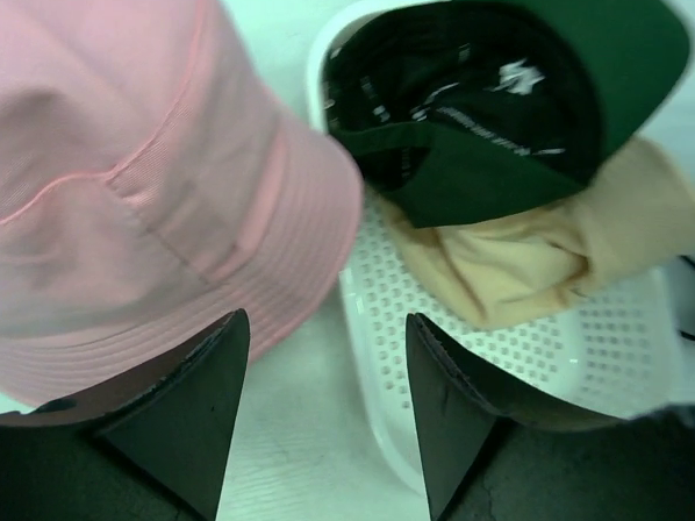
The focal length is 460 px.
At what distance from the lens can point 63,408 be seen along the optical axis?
0.070m

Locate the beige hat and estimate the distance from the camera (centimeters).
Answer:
[521,256], 34.2 centimeters

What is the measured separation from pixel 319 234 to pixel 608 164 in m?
0.234

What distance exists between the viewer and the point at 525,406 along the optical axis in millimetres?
74

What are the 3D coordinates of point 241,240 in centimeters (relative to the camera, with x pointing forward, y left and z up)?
(19.8, 4.6, 0.9)

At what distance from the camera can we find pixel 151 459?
74 mm

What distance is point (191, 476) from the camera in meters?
0.094

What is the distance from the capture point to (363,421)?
356 millimetres

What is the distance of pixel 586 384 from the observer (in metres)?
0.381

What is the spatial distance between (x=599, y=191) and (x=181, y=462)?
331 mm

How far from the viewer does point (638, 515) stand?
3.8 cm

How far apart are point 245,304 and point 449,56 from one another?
25.0 centimetres

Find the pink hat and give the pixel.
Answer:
(115, 157)

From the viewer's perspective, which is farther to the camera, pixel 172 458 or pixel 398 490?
pixel 398 490

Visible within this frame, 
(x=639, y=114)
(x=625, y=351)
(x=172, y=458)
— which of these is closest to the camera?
(x=172, y=458)

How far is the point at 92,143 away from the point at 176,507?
0.099m

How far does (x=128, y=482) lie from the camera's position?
0.066 meters

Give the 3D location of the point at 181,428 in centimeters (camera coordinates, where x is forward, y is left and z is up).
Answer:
(8.8, 3.2, -3.3)

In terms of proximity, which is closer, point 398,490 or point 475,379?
point 475,379
